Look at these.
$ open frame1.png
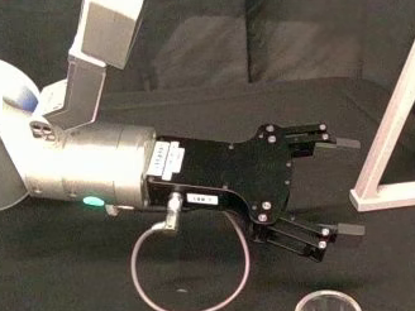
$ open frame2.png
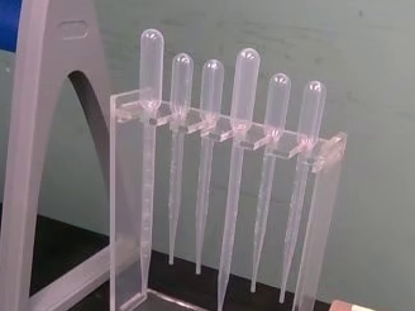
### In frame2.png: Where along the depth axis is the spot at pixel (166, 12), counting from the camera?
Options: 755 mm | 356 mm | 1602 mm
755 mm

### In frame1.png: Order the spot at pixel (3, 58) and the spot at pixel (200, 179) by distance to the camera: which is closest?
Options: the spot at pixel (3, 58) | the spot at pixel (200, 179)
the spot at pixel (200, 179)

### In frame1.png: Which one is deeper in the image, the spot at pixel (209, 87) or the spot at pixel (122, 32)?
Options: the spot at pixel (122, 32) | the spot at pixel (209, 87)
the spot at pixel (209, 87)

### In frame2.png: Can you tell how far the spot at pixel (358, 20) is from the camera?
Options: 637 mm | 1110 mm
637 mm

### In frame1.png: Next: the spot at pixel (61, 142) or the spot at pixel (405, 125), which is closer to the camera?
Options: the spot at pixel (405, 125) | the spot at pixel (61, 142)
the spot at pixel (61, 142)

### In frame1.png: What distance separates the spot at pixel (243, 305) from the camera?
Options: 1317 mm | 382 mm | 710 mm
382 mm

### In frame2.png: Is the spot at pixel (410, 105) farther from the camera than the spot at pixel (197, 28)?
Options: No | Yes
No

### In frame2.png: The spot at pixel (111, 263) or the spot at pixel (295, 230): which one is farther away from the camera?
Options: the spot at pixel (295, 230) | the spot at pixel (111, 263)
the spot at pixel (111, 263)

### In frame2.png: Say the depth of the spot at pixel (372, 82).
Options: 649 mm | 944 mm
649 mm

